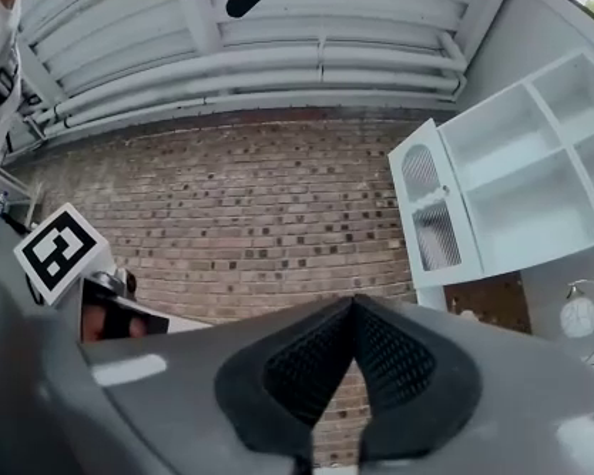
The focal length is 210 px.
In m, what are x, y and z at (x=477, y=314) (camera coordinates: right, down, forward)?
(0.931, 0.478, 0.911)

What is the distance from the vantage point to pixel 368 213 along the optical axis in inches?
44.60

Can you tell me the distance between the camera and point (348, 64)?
1.043 meters

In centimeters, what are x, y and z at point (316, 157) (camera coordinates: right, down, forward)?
(11.0, -48.6, 125.8)

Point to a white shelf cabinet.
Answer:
(566, 183)

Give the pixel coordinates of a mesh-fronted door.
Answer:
(432, 203)

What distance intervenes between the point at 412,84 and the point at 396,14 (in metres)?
0.544

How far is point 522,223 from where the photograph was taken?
57.5cm

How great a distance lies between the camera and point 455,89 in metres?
1.007

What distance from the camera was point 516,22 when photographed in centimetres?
40.3

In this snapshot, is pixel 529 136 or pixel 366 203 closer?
pixel 529 136

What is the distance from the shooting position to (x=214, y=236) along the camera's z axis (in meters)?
1.219

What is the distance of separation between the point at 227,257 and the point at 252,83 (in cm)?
104.3

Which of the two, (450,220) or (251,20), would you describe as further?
(251,20)

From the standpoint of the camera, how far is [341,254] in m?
1.103

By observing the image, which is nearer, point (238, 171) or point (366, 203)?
point (366, 203)

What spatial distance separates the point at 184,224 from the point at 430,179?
51.90 inches

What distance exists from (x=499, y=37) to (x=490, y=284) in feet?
5.256

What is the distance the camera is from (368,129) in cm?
126.9
